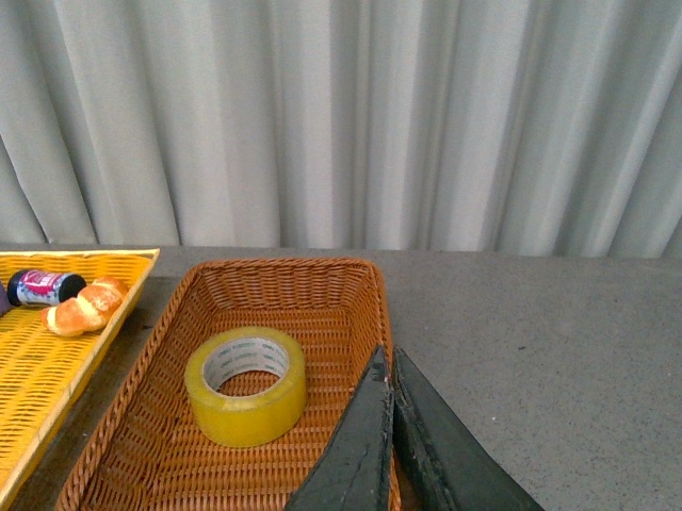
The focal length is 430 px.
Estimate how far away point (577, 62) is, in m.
0.57
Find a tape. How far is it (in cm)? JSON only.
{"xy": [236, 421], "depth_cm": 35.7}
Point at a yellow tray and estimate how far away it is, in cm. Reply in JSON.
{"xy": [46, 367], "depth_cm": 46.7}
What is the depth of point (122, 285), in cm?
54.2
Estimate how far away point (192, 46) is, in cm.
56.4
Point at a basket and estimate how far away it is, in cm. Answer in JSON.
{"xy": [147, 458], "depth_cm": 35.8}
